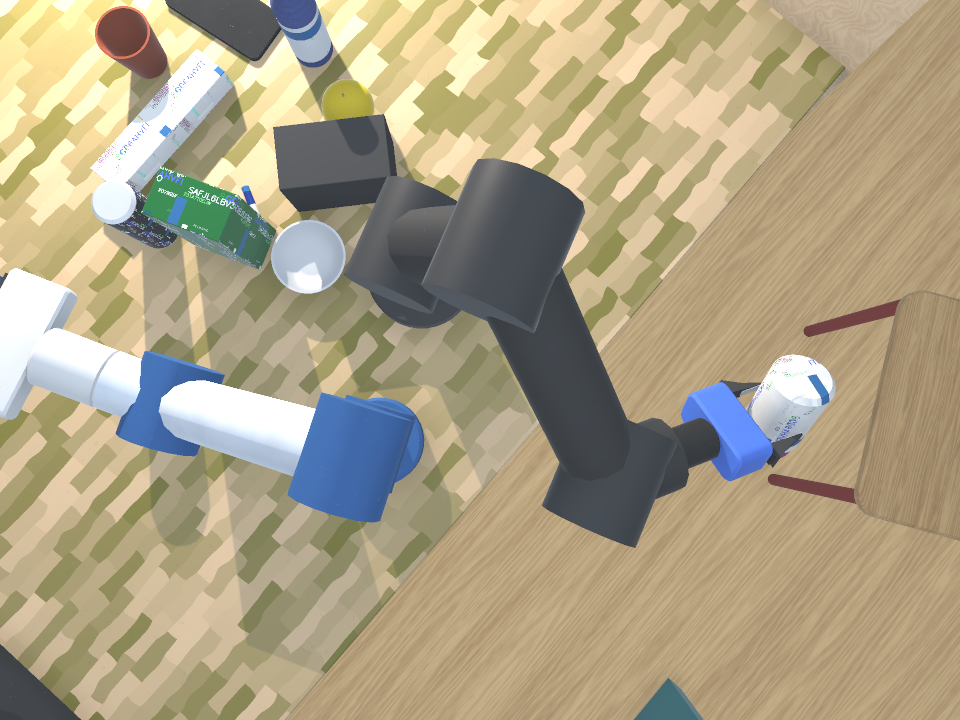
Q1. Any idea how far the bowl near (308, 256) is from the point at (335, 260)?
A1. 0.038 m.

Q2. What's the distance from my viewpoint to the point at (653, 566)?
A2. 1.826 m.

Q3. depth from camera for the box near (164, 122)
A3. 0.982 m.

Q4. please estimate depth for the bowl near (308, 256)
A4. 1.004 m.

